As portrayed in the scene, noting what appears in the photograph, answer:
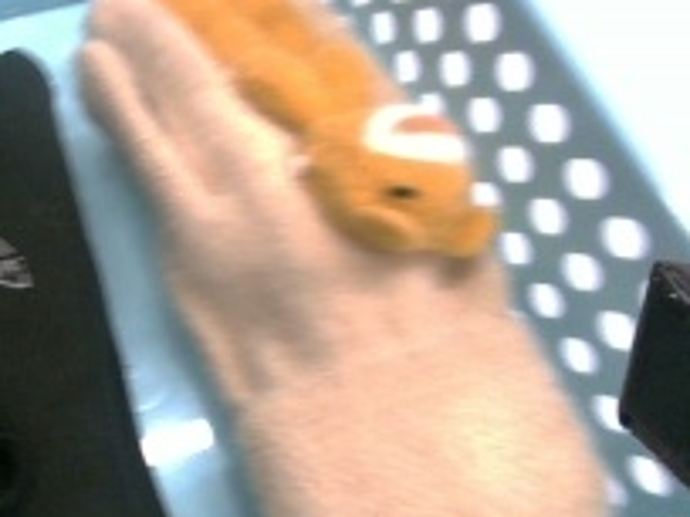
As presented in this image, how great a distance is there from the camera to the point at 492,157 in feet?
0.627

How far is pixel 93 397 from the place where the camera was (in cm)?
16.2

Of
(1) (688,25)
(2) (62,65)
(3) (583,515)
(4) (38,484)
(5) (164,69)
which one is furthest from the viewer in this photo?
(1) (688,25)

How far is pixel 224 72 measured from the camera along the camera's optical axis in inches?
7.68

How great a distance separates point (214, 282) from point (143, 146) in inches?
1.72

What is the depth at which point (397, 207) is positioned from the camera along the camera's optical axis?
0.542ft

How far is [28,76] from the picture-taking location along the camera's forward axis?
0.200 m

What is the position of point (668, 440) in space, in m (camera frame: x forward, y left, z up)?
(0.092, -0.037, -0.022)

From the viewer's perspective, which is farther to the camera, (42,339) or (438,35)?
(438,35)

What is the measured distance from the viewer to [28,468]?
0.140 m

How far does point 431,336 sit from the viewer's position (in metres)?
0.167

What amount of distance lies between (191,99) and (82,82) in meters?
0.039

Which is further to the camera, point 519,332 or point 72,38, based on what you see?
point 72,38

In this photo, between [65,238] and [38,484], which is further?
[65,238]

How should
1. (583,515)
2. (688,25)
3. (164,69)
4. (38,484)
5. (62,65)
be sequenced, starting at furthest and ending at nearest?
1. (688,25)
2. (62,65)
3. (164,69)
4. (583,515)
5. (38,484)

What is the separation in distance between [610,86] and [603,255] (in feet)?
0.426

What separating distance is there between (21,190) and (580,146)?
0.427 feet

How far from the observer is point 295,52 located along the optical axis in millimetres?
205

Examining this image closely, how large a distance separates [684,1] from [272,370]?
23.6cm

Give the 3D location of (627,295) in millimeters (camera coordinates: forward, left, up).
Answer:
(166, -59, -8)

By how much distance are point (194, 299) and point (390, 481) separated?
6.4 centimetres

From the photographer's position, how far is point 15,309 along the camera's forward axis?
6.23 inches

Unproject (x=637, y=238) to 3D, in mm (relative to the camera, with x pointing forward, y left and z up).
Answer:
(161, -59, 4)
